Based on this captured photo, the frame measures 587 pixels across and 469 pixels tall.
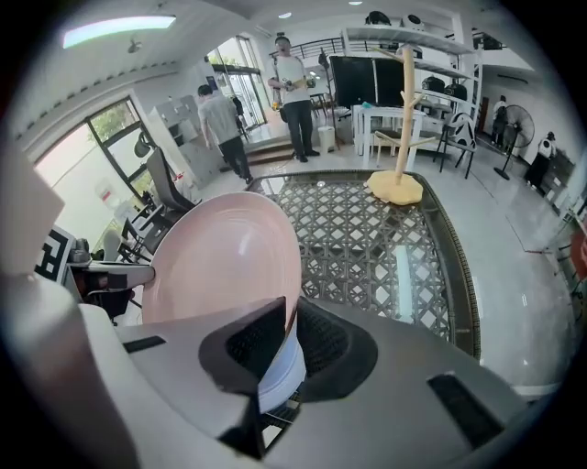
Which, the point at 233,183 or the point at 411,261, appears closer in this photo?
the point at 411,261

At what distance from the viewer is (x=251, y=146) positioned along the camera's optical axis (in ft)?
9.203

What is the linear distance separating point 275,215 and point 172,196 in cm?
121.7

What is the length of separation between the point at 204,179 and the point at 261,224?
3.118m

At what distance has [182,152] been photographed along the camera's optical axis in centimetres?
189.7

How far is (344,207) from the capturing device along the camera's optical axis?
34.0 centimetres

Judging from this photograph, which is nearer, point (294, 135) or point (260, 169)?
point (294, 135)

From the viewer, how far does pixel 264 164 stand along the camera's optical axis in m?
2.398

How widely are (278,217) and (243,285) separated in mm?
90

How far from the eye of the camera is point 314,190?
0.413 m

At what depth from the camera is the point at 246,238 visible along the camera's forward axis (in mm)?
170

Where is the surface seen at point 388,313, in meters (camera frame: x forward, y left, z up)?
(0.173, -0.148, -0.129)

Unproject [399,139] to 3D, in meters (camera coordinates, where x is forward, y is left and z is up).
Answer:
(1.203, -1.235, 1.078)

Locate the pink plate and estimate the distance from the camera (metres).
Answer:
[225, 261], 0.168 metres

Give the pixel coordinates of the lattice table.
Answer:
(459, 265)

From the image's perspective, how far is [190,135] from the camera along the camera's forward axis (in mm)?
1882

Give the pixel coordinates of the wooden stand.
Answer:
(404, 118)

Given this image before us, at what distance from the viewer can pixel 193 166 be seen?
217.4 cm

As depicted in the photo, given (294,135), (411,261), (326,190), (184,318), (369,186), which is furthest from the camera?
(294,135)

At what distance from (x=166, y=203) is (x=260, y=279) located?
1543 millimetres
